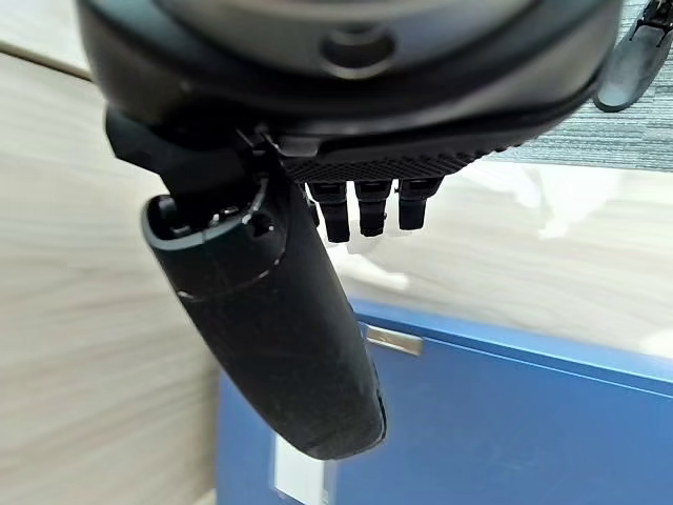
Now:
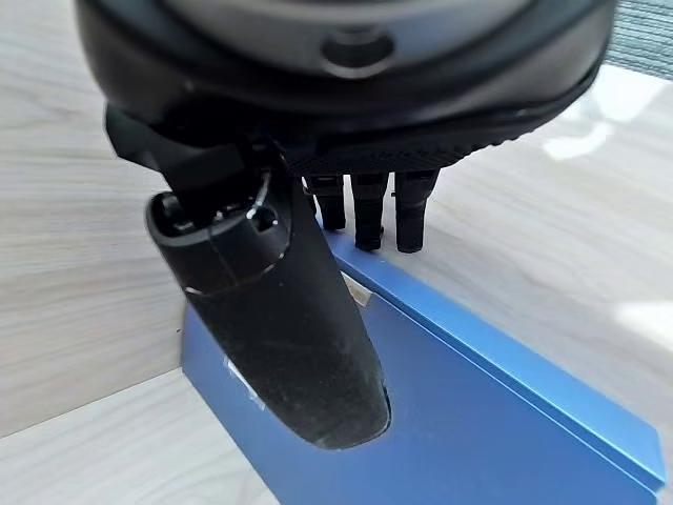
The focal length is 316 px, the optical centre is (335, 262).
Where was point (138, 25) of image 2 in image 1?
on the gripper
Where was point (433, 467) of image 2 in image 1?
out of view
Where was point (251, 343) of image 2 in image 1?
on the gripper
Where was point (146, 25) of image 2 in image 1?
on the gripper
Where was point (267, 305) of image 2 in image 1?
on the gripper
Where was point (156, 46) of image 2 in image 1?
on the gripper
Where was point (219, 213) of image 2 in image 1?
on the gripper
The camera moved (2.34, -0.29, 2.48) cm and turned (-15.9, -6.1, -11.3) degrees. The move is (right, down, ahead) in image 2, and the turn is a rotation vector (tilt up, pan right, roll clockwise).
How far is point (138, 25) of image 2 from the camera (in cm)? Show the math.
Same point in image 1: it moves with the camera, so can't triangulate
Depth ≈ 4.2 cm
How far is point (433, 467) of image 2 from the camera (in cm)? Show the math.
Same point in image 1: out of view, so can't triangulate
Depth ≈ 15.5 cm
